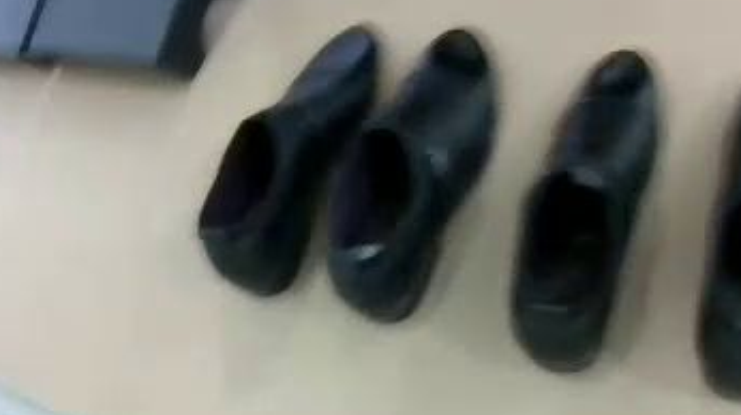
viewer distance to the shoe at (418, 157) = 0.56 m
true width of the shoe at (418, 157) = 0.10 m
